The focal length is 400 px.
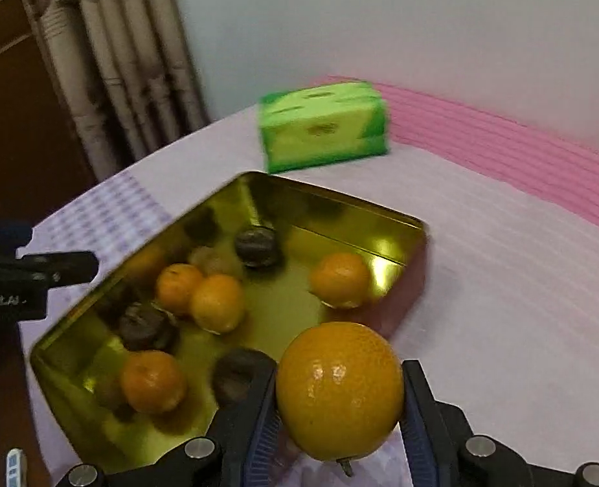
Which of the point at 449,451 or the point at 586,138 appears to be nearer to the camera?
the point at 449,451

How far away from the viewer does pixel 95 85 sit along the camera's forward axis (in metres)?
1.031

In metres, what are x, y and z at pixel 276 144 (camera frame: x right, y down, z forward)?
(-0.024, -0.101, 0.403)

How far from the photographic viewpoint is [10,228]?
0.225 metres

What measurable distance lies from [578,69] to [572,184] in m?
0.143

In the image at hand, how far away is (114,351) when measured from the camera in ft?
0.891

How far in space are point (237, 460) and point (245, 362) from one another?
0.459ft

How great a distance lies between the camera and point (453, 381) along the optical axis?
0.207 metres

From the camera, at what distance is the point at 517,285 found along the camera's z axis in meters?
0.249

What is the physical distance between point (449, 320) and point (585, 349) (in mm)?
95

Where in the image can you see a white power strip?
(15,481)

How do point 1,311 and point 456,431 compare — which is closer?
point 456,431

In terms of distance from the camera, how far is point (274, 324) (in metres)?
0.266

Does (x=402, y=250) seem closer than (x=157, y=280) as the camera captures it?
Yes

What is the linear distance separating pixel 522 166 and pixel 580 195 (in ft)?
0.237

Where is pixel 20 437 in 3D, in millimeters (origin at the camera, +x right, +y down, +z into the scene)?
(-771, 497, 787)

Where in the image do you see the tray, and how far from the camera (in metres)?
[396, 219], 0.256 metres

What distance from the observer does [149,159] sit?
1.765 feet

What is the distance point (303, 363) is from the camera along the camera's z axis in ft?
0.331
